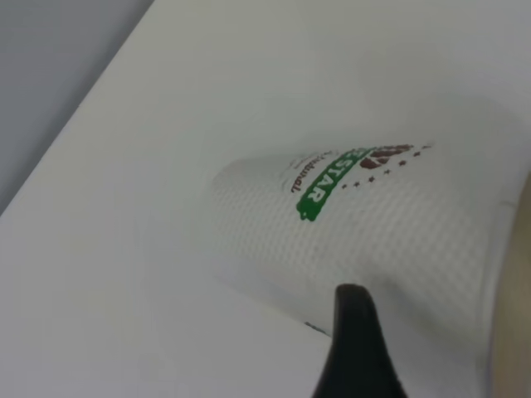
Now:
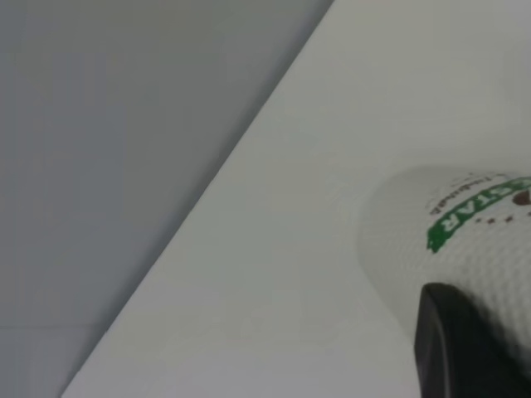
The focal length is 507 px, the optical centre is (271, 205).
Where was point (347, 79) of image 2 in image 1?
[197, 62]
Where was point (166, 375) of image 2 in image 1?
[14, 362]
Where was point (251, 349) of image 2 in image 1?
[109, 327]
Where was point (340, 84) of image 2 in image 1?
[191, 66]
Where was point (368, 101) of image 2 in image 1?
[219, 85]
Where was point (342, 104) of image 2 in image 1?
[193, 86]
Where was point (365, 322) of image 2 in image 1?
[221, 291]
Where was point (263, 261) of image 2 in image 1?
[118, 240]
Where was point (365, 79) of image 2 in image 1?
[215, 63]
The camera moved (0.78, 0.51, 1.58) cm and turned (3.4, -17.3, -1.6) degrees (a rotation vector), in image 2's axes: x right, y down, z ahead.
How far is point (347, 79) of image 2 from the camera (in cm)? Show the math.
Same point in image 1: (197, 62)
Lens distortion: small
With the camera's turn undone = (197, 62) rotated by (-3.4, 17.3, 1.6) degrees = (355, 94)
Parallax in y = 94 − 79 = 15 px
Pixels from centre = 94 − 205 = -111 px
Depth = (focal length × move down − pixels from centre × move ahead) / parallax = (507 × 0.51 − (-111) × 1.58) / 15 = (258.57 − (-175.38)) / 15 = 433.95 / 15 = 28.9 cm
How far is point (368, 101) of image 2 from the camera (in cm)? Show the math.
Same point in image 1: (219, 85)
Lens distortion: small
With the camera's turn undone = (219, 85) rotated by (-3.4, 17.3, 1.6) degrees = (376, 116)
Parallax in y = 116 − 101 = 15 px
Pixels from centre = 116 − 205 = -89 px
Depth = (focal length × move down − pixels from centre × move ahead) / parallax = (507 × 0.51 − (-89) × 1.58) / 15 = (258.57 − (-140.62)) / 15 = 399.19 / 15 = 26.6 cm
